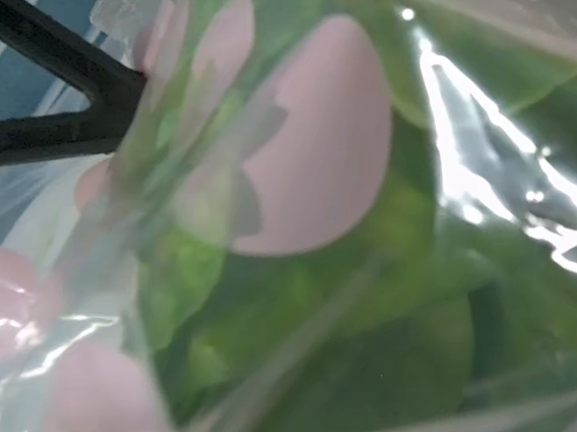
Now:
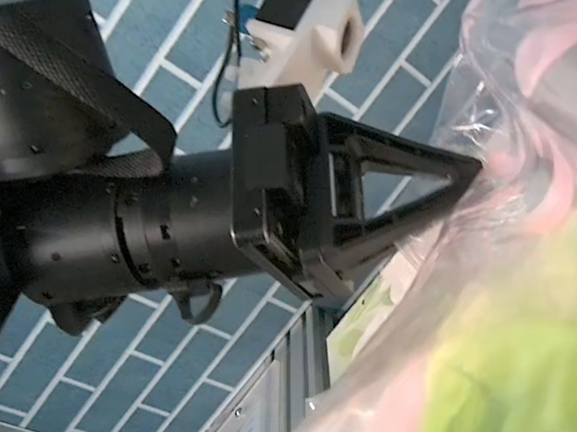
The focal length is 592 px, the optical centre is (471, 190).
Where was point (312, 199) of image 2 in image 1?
moved
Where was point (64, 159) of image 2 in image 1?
moved
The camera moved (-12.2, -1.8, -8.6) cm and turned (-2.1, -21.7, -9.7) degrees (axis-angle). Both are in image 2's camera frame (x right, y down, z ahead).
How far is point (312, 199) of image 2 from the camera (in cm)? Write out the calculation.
In image 1: it moved, so can't triangulate
Estimated depth ≈ 23.8 cm
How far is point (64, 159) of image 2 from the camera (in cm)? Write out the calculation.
In image 1: it moved, so can't triangulate
Estimated depth ≈ 21.8 cm
